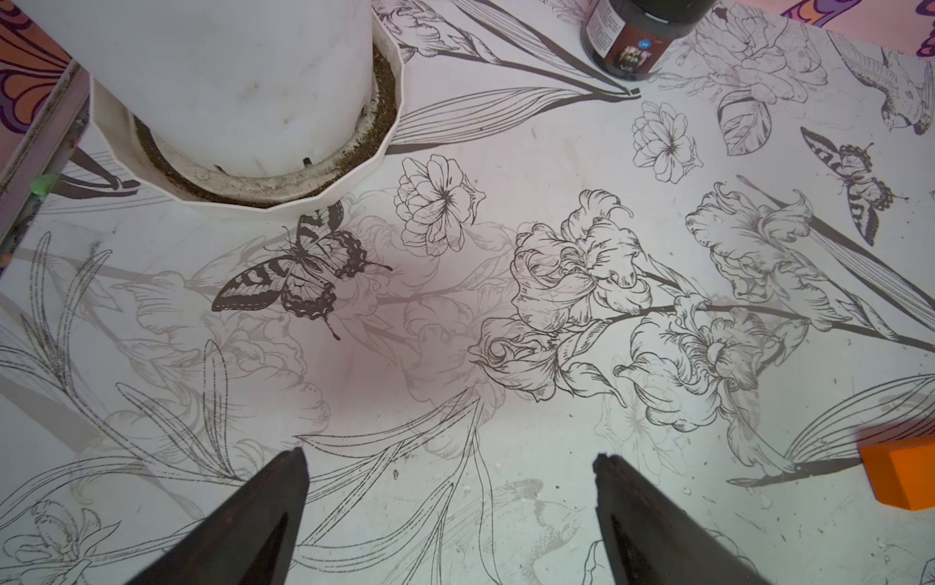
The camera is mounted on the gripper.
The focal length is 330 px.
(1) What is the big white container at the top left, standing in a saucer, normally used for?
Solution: It looks like a plant pot, which is normally used for growing a plant.
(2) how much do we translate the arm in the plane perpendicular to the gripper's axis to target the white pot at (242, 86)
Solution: left by 0.085 m, up by 0.096 m
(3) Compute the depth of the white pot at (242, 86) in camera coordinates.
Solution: 0.132 m
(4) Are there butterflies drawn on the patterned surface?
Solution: Yes, butterflies are drawn among the flowers.
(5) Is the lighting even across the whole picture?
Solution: No, the middle and lower part is brighter, while the edges and corners look dimmer.
